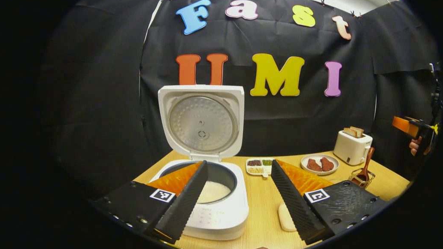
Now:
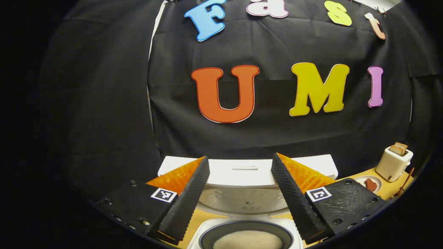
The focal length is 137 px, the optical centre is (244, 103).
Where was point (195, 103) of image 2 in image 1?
[176, 81]
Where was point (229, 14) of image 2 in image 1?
[211, 14]
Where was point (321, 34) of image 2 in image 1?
[282, 33]
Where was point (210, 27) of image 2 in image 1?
[195, 24]
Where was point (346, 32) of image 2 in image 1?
[307, 32]
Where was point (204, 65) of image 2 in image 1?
[187, 52]
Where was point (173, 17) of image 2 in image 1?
[167, 13]
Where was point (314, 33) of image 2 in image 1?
[275, 32]
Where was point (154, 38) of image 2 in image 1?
[149, 29]
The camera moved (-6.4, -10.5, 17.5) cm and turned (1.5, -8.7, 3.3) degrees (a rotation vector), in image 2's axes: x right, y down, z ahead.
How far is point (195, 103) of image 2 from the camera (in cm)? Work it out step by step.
Match in image 1: (176, 81)
Lens distortion: too large to triangulate
Depth ≈ 61.5 cm
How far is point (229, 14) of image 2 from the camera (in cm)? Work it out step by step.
Match in image 1: (211, 14)
Lens distortion: too large to triangulate
Depth ≈ 56.1 cm
